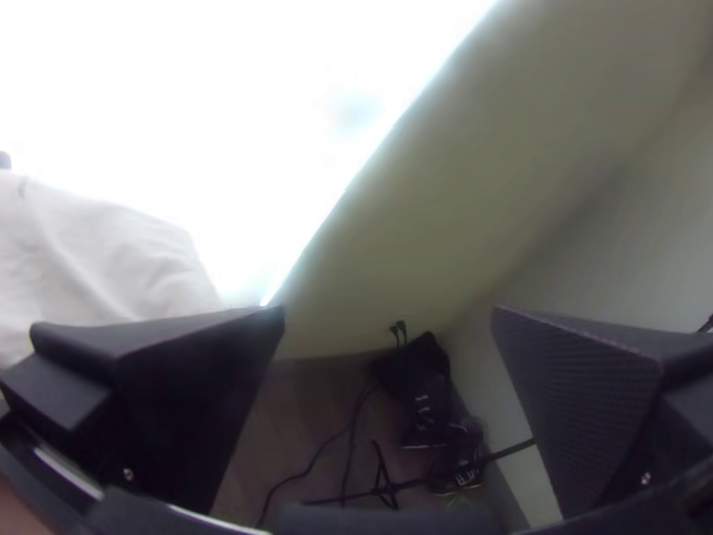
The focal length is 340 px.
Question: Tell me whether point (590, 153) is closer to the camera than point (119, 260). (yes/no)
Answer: no

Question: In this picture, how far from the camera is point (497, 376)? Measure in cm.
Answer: approx. 130.3 cm

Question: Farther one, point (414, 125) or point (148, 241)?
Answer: point (414, 125)

